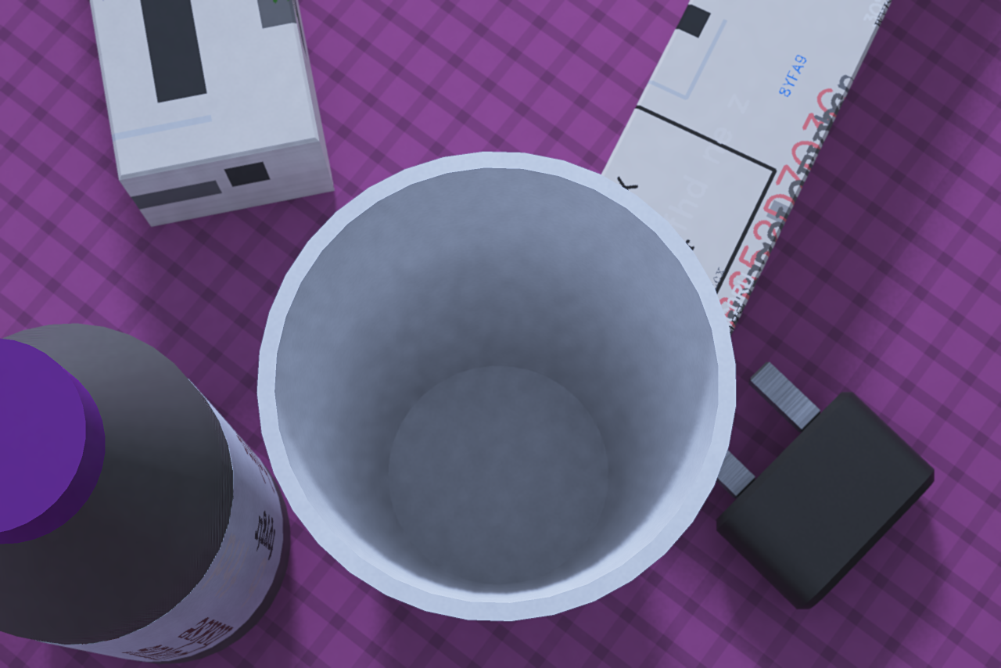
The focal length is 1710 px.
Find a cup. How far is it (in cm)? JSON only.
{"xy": [496, 386], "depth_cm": 40.5}
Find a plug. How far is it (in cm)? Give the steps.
Position in the image: (819, 492)
Endpoints: (732, 545), (866, 405)
Size in pixels = sqrt((866 - 732)^2 + (545 - 405)^2) = 194 px
Real size: about 4.4 cm
Distance = focal length * real size / size in pixels = 1710 * 4.4 / 194 = 38.8 cm
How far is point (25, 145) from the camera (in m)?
0.423
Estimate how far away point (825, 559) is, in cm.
38.0
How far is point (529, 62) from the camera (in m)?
0.428
